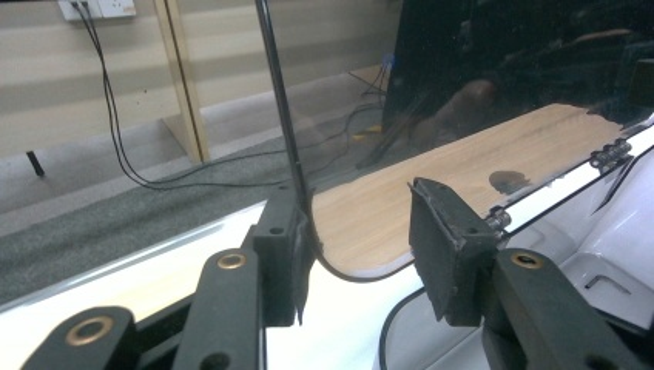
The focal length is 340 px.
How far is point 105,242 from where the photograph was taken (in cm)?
106.1

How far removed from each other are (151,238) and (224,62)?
66.5 centimetres

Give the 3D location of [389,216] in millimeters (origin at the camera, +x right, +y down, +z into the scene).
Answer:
(22, 11, 119)

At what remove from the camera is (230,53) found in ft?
3.983

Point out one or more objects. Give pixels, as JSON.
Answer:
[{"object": "clear lid", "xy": [463, 85]}]

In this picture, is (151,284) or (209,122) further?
(209,122)

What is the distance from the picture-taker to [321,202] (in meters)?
0.098

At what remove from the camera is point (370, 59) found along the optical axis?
0.320 feet

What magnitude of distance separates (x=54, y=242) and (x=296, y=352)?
1.222m

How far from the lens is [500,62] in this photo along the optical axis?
5.57 inches

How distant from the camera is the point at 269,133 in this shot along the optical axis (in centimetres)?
161.2

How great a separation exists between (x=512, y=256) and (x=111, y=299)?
0.795 ft

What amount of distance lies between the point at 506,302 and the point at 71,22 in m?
1.184

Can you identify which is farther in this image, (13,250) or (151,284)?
(13,250)

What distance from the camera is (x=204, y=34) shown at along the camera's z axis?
3.693 ft

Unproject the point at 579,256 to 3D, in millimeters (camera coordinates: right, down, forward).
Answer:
(180, 51, 237)

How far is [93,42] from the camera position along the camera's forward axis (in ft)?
3.077
